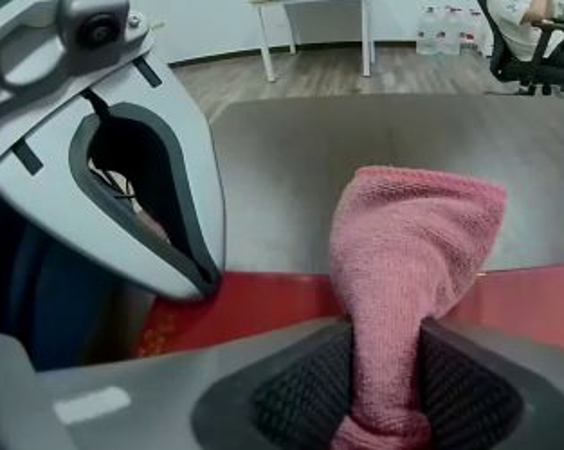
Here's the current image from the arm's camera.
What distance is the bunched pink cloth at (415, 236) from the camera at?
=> Seen from the camera, the bunched pink cloth at (415, 236) lies at a depth of 99 millimetres.
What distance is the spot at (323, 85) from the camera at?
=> Seen from the camera, the spot at (323, 85) lies at a depth of 2058 millimetres.
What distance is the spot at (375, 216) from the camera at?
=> Seen from the camera, the spot at (375, 216) lies at a depth of 110 millimetres.
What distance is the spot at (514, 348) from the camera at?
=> Seen from the camera, the spot at (514, 348) lies at a depth of 58 millimetres.
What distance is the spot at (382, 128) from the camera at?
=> Seen from the camera, the spot at (382, 128) lies at a depth of 278 millimetres.
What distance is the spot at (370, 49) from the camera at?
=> Seen from the camera, the spot at (370, 49) lies at a depth of 1971 millimetres.
